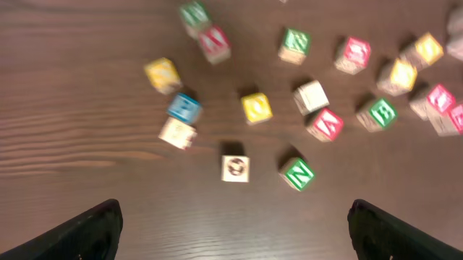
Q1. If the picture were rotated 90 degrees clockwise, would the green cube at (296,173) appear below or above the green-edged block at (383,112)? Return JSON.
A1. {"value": "above"}

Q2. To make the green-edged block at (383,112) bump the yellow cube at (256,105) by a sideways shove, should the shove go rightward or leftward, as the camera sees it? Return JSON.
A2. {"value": "leftward"}

